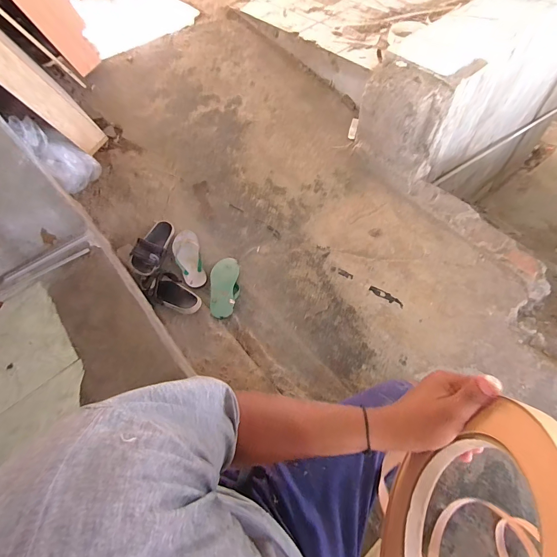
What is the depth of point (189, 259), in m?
1.217
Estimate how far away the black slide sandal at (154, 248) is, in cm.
121.0
